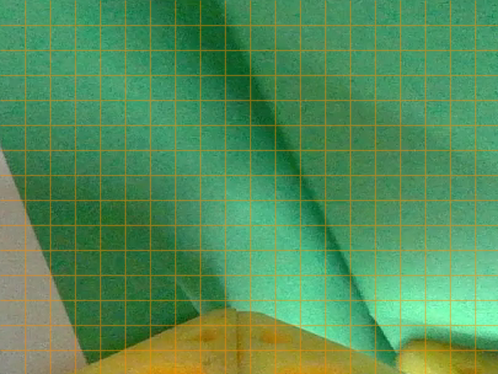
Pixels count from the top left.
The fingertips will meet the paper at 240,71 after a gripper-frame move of 0 centimeters right, 5 centimeters up and 2 centimeters forward.
